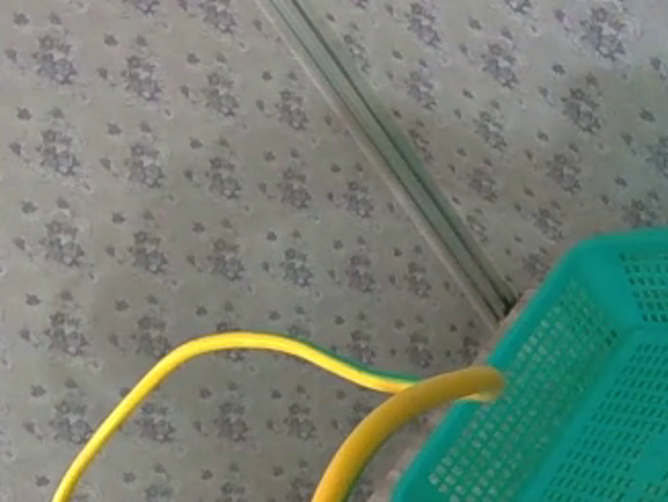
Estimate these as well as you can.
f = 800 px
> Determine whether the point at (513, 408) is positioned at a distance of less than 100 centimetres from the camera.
yes
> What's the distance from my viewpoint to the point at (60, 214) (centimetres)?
75.6 centimetres
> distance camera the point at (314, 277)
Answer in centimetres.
91.1 centimetres
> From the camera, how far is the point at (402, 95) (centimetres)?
90.1 centimetres
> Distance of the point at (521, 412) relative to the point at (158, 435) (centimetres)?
36.0 centimetres
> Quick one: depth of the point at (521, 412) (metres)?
0.748 metres
